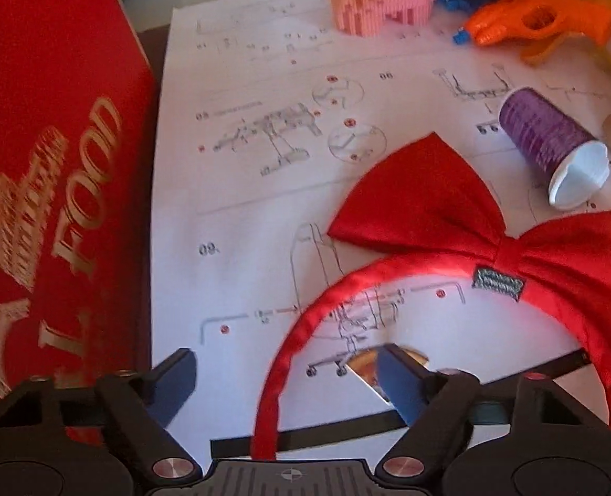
how far away is the spot at pixel (61, 39) from the single red bow headband at (483, 250)
Use centimetres.

about 24.8cm

Estimate the true distance between the spot at pixel (109, 405) and the spot at pixel (578, 157). Use centimetres.

about 20.9cm

Where along the depth axis is the single red bow headband at (483, 250), counting from the camera, in centimetres?

about 16.9cm

